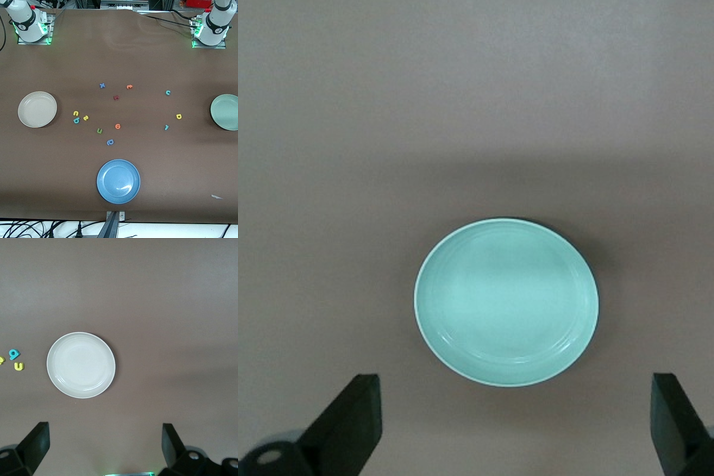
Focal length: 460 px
* **L/R offset to the green plate located at (505, 300):** 0.035 meters to the left.
* **the green plate located at (505, 300) range from camera:** 0.514 meters.
